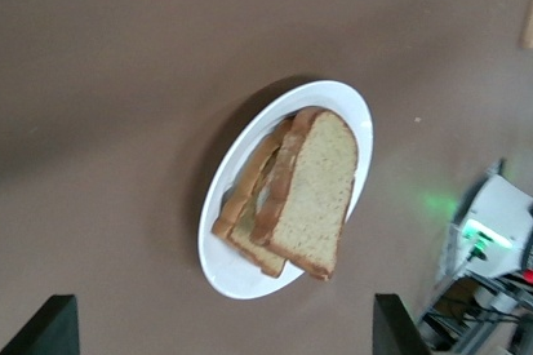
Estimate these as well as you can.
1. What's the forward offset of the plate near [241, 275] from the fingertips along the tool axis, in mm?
302 millimeters.
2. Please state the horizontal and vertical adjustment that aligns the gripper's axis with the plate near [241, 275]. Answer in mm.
Left 6 millimeters, down 117 millimeters.
